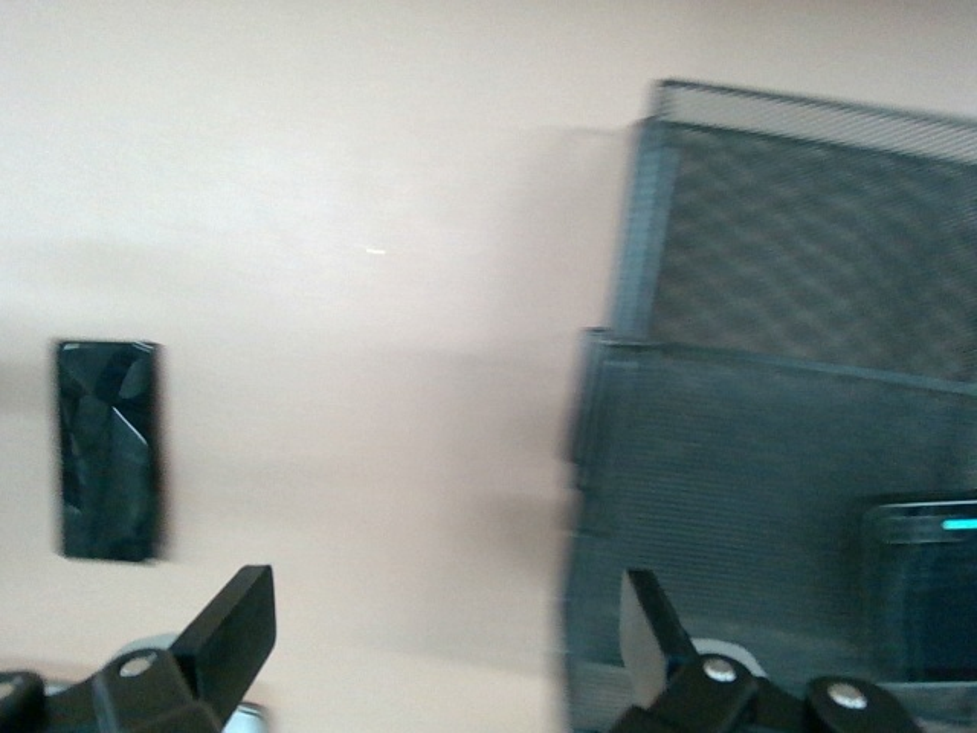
- Looking at this photo, what's the depth of the small black phone at (922, 590)? A rough figure will do. Answer in a sentence.
- Seen from the camera, the small black phone at (922, 590) lies at a depth of 251 millimeters.
- What's the camera's distance to the long black phone at (107, 448)? A rough figure will do. Answer in a sentence.
- The distance between the lens and the long black phone at (107, 448) is 413 millimeters.
- wondering how long the long black phone at (107, 448) is
A rough figure will do. Answer in a sentence.
- The maximum extent of the long black phone at (107, 448) is roughly 158 millimeters.
